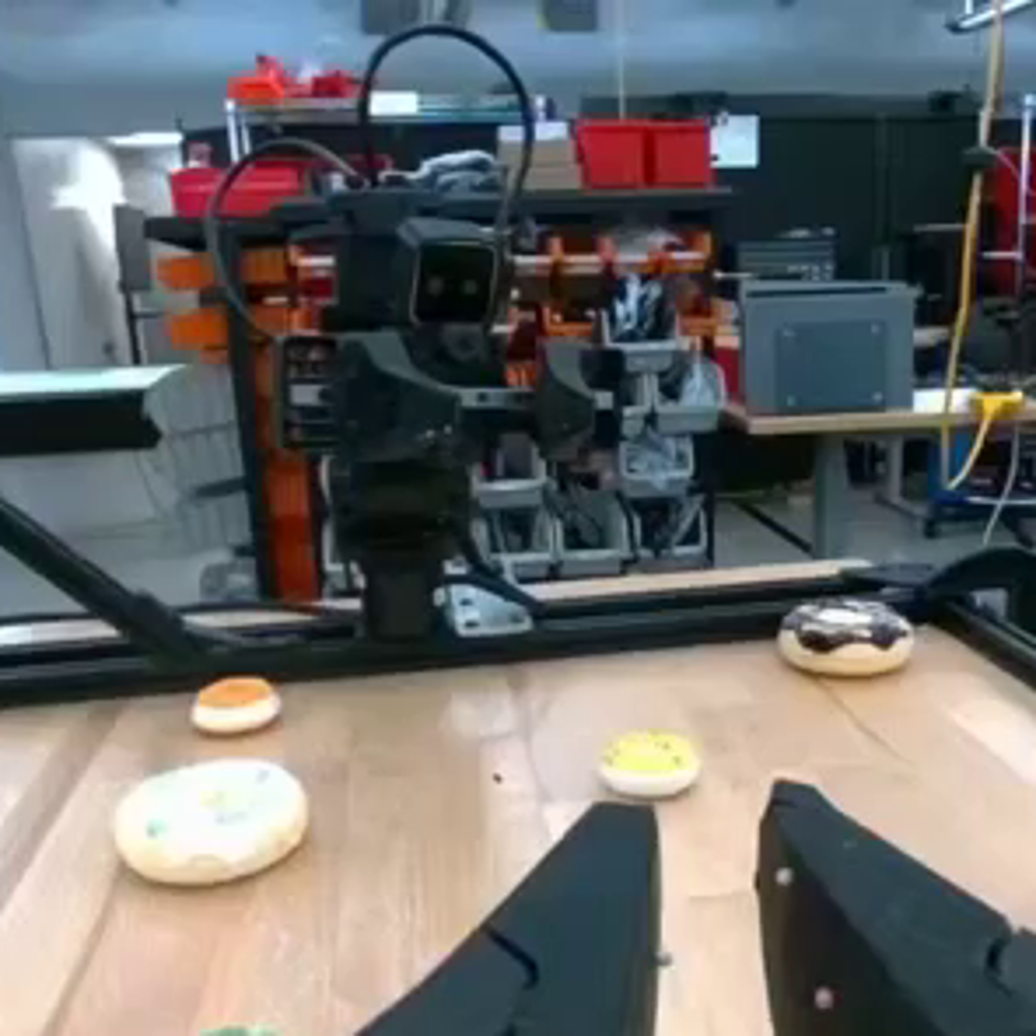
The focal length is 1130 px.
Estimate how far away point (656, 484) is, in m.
2.23
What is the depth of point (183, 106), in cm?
424.2
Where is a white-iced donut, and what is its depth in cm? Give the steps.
Pixel: (215, 817)
Edge pixels: (113, 822), (306, 822)
Apparent size = 306 - 113 = 193 px
Real size ≈ 8.0 cm
Distance = focal length · real size / apparent size = 1130 · 8.0 / 193 = 46.8 cm
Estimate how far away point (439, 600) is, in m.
0.74
